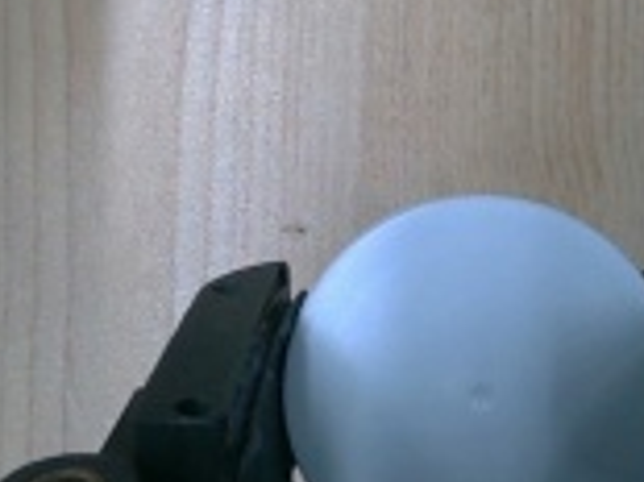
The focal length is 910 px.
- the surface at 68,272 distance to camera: 14.9 cm
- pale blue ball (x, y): 479,388
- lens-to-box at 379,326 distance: Box not found
